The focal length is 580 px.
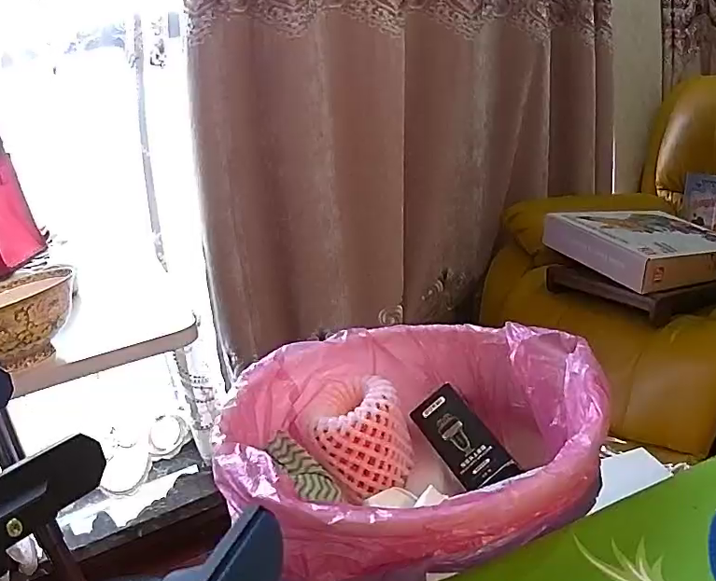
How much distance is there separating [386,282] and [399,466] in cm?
97.5

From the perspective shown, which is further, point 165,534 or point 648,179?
point 648,179

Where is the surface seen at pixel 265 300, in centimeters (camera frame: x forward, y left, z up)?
(120.2, 19.5, -1.9)

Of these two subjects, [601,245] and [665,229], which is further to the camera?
[665,229]

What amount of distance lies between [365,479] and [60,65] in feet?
3.771

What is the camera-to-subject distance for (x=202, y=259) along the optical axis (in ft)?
3.803

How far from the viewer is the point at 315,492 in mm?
349

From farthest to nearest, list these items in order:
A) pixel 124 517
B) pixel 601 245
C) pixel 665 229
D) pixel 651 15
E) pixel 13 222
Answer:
pixel 651 15
pixel 124 517
pixel 665 229
pixel 601 245
pixel 13 222

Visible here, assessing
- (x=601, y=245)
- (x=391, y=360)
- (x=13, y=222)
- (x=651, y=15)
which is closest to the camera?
(x=391, y=360)

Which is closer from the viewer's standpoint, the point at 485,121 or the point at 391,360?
the point at 391,360

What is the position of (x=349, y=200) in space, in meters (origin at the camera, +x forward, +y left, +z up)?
(1.263, 0.022, 0.196)

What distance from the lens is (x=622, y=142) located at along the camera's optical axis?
5.282ft

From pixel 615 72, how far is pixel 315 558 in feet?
5.600

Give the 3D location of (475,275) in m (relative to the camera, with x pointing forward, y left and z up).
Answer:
(1.540, -0.317, 0.042)

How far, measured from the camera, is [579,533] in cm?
24.6

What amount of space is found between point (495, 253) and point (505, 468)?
4.022 feet

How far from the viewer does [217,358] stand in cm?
126.9

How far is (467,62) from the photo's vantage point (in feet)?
4.403

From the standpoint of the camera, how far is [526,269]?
1.299 metres

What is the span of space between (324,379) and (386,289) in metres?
0.934

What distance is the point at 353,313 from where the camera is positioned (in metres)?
1.319

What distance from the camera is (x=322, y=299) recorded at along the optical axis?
124.7 centimetres

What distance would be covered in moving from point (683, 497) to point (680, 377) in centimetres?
74.4
